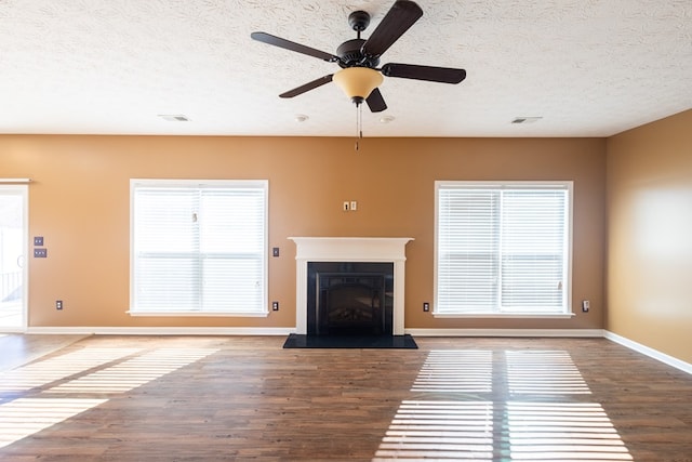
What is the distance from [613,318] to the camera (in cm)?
420

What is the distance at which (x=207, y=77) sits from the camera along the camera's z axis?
2688 mm

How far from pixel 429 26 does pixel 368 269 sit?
2879 mm

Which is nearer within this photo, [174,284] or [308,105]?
[308,105]

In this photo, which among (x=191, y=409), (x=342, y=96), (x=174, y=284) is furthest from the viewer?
(x=174, y=284)

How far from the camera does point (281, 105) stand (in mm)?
3301

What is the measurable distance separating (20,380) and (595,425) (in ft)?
15.4

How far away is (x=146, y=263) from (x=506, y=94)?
178 inches

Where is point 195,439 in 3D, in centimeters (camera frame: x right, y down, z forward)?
(-97, 135, 218)

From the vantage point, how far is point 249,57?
238 centimetres

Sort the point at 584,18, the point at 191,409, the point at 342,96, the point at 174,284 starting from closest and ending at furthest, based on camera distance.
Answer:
the point at 584,18, the point at 191,409, the point at 342,96, the point at 174,284

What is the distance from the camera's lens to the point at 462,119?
3643 mm

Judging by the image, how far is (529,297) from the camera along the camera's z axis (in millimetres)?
4352

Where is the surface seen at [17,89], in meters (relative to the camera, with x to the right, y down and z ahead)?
(-2.83, -1.22, 2.91)

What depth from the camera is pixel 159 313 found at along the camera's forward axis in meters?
4.34

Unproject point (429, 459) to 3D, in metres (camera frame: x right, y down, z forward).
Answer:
(0.50, 1.36, 2.02)

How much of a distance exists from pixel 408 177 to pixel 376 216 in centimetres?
65

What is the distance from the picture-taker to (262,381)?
303 centimetres

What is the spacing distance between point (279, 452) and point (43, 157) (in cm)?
469

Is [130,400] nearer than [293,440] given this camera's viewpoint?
No

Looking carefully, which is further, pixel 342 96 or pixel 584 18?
pixel 342 96

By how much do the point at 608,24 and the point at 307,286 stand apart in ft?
11.9

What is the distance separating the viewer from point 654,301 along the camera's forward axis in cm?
364
